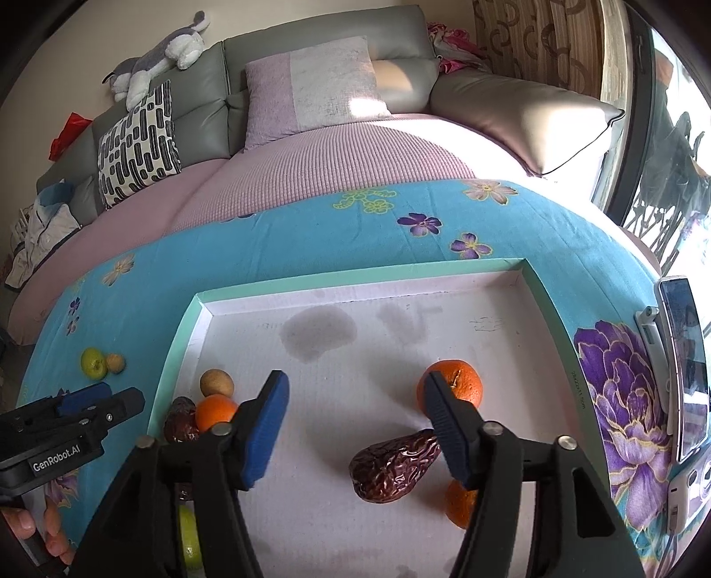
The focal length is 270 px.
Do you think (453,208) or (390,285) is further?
(453,208)

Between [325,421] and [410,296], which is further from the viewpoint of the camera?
[410,296]

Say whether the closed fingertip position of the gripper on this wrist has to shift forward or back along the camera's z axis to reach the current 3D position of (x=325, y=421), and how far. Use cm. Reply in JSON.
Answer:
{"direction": "forward", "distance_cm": 3.3}

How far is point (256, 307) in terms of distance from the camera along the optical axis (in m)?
0.227

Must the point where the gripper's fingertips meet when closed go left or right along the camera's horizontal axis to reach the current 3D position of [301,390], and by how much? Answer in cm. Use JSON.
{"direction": "left", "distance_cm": 3.7}

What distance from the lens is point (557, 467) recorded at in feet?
0.169

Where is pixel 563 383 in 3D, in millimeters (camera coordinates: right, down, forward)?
(140, 52, 137)

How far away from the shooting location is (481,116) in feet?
1.552

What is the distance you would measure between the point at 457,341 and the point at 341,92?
688mm

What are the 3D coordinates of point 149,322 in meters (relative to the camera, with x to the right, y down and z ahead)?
(-0.235, 0.019, 0.250)

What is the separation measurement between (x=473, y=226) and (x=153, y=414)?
343 millimetres

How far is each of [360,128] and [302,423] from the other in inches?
23.43

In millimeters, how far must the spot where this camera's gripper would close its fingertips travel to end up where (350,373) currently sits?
53

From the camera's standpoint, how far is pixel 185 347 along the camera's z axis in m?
0.195

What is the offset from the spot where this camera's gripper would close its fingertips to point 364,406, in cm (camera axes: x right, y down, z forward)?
(0.6, 2.7, 3.6)

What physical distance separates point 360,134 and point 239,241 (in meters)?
0.365

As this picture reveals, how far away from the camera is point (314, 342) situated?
20.1 cm

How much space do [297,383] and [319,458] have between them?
55 millimetres

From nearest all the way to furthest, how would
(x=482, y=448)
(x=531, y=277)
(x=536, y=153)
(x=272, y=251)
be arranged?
(x=482, y=448)
(x=531, y=277)
(x=272, y=251)
(x=536, y=153)

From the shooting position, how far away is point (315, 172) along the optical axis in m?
0.413

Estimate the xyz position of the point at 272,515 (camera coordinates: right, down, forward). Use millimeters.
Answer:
(-50, 127, 125)

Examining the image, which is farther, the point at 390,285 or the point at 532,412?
the point at 390,285

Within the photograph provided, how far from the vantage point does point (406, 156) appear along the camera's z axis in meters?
0.406

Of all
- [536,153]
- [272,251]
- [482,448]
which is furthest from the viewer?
[536,153]

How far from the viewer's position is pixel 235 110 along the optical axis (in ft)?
2.280

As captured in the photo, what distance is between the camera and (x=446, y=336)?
0.188 m

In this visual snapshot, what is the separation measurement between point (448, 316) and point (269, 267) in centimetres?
18.1
